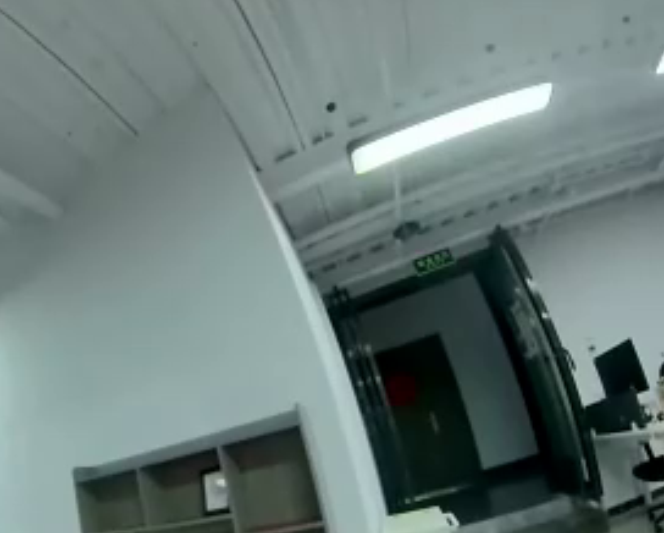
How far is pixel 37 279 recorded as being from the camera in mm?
1456

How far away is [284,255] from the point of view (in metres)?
1.288

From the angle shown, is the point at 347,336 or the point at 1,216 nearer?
the point at 1,216

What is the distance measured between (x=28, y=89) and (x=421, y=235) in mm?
3117

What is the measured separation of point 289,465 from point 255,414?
191mm

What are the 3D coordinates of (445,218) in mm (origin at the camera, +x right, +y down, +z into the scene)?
(981, -425, 3596)

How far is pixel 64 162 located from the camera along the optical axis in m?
1.579

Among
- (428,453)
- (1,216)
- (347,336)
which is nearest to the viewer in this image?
(1,216)

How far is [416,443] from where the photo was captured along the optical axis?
15.682ft

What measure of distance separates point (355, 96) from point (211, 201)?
1.153 metres

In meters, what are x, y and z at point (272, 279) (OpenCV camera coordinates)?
(-0.191, 0.040, 1.257)

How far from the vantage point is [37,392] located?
1184 millimetres

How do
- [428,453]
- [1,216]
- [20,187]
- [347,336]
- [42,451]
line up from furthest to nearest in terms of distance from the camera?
[428,453] > [347,336] > [1,216] > [20,187] > [42,451]

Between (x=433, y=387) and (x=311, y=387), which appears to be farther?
(x=433, y=387)

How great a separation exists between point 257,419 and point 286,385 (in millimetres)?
139

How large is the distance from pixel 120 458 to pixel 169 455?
0.288 m

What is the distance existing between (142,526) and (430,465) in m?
4.601

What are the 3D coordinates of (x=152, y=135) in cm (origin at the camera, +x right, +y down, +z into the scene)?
(-77.0, -66.5, 167.2)

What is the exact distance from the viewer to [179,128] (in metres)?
1.650

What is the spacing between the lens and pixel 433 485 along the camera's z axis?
14.860 feet

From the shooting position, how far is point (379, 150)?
1.933m

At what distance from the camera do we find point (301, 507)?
0.933 metres

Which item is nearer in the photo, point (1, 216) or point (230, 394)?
point (230, 394)
